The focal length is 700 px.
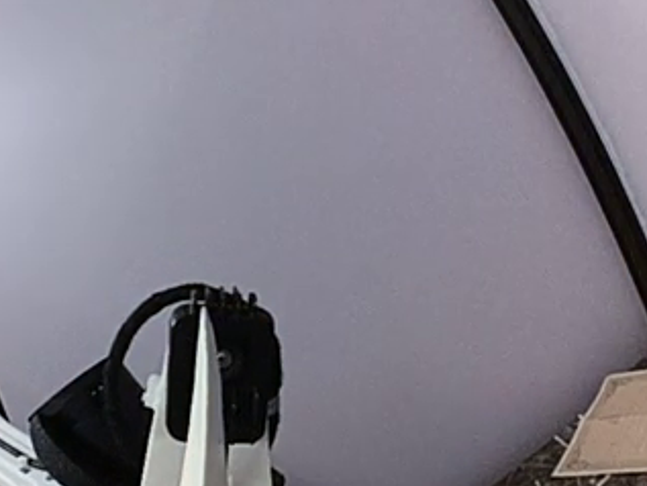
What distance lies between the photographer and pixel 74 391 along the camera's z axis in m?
0.314

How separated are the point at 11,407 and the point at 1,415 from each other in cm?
21.1

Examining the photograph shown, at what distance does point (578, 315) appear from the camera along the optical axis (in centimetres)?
89.7

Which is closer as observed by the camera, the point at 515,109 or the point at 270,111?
the point at 270,111

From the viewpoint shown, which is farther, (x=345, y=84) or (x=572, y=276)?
(x=572, y=276)

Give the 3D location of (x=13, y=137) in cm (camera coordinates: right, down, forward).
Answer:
(-33.1, -11.2, 69.3)

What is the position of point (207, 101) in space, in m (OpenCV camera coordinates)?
(-0.127, -0.157, 0.756)

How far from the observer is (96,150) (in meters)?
0.720

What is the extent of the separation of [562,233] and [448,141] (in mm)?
204

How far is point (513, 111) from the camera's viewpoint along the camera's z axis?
873mm

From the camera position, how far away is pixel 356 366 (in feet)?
2.643

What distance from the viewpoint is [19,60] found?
0.693m

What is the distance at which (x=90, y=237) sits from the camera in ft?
2.361

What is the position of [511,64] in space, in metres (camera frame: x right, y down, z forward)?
(0.249, -0.226, 0.874)

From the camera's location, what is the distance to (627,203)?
897 millimetres

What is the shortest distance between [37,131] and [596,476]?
0.718 m

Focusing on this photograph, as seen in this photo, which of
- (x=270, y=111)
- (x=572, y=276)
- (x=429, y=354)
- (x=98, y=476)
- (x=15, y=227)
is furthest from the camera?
(x=572, y=276)

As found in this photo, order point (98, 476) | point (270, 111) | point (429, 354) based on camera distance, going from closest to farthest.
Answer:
point (98, 476) < point (270, 111) < point (429, 354)

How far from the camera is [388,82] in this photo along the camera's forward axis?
821 mm

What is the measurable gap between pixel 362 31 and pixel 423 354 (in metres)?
0.389

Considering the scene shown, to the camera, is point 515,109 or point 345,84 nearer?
point 345,84

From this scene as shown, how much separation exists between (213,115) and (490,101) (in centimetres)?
35.4

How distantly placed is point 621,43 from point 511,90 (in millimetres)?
165
